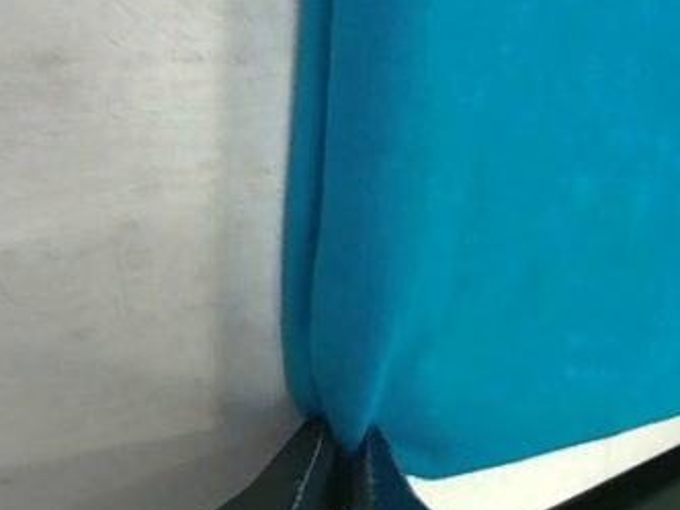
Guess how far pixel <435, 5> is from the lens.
~4.8 in
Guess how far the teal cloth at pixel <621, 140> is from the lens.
~6.2 in
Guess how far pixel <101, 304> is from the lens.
~4.4 in
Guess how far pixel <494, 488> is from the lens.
~7.4 in
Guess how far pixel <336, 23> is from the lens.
~4.6 in
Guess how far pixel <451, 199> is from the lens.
~5.4 in
